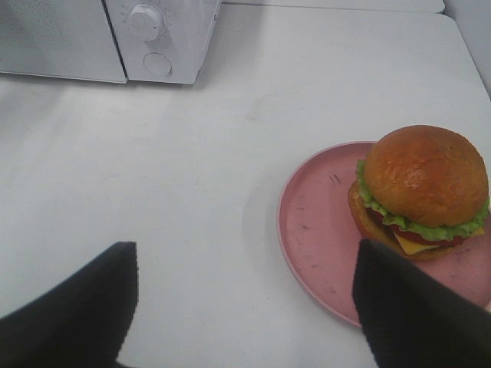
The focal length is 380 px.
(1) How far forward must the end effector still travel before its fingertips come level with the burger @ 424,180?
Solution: 16 centimetres.
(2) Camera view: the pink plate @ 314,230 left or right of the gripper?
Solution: Right.
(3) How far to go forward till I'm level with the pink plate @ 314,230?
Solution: 23 centimetres.
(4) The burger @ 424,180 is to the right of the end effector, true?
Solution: Yes.
